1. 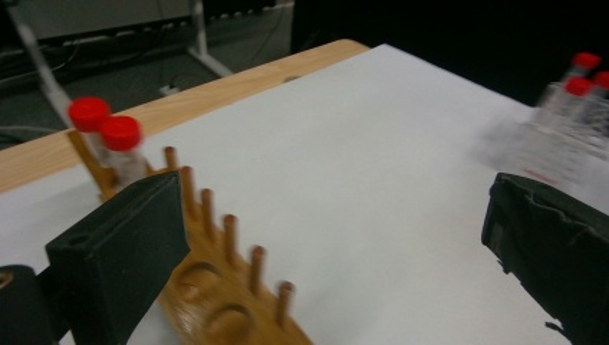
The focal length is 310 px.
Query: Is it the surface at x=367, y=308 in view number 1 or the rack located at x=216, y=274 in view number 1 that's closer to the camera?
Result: the rack located at x=216, y=274 in view number 1
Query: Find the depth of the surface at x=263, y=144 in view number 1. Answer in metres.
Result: 0.382 m
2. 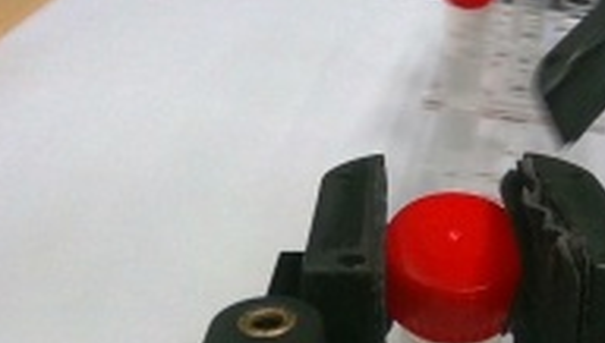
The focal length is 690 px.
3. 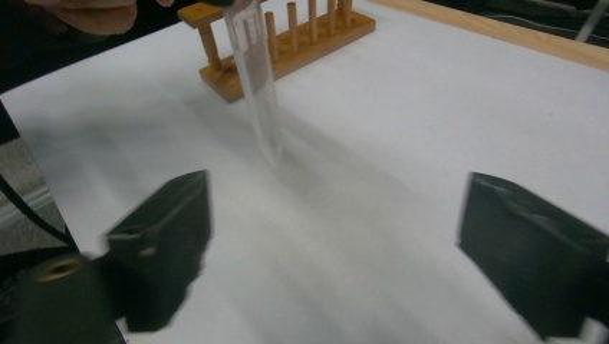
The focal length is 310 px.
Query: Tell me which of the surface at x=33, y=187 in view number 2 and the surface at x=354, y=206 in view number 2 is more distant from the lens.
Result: the surface at x=33, y=187 in view number 2
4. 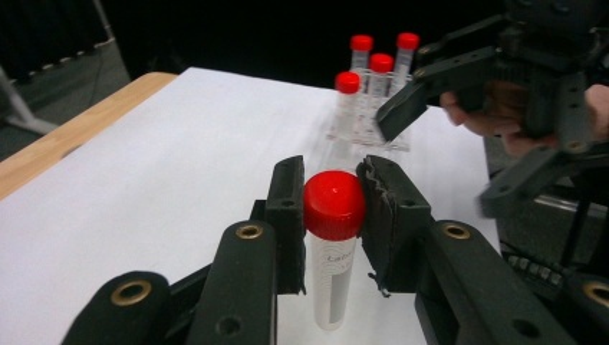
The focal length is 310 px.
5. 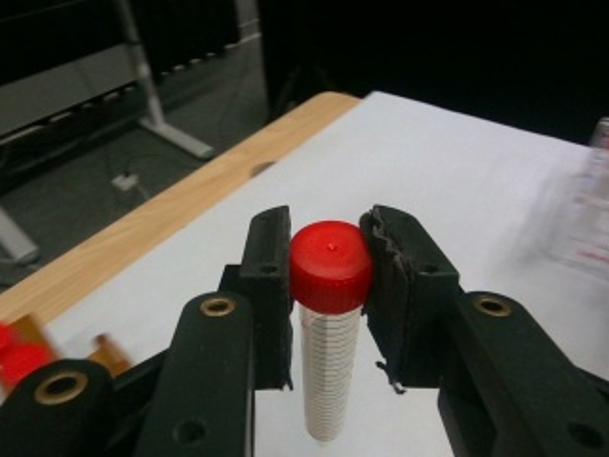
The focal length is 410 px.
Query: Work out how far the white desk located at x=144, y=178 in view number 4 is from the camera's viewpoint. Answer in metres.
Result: 0.358 m
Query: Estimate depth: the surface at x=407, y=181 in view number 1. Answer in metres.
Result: 0.366 m
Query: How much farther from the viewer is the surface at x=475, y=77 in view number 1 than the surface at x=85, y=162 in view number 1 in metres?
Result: 0.803 m
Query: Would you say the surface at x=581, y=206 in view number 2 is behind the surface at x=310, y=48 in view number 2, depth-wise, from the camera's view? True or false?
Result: false
